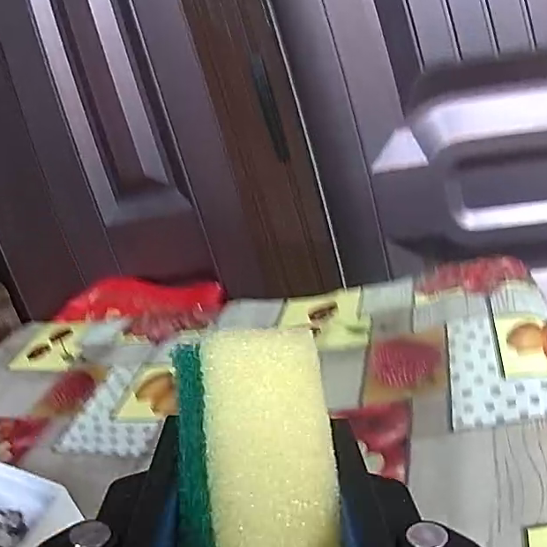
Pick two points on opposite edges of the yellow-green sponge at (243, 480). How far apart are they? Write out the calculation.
Real span ≈ 2.5 cm
Opposite edges: (181, 483), (336, 477)
Span in the image = √((336 − 181)² + (483 − 477)²) = 155 px
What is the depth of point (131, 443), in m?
0.53
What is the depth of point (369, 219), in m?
0.88
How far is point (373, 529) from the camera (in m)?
0.07
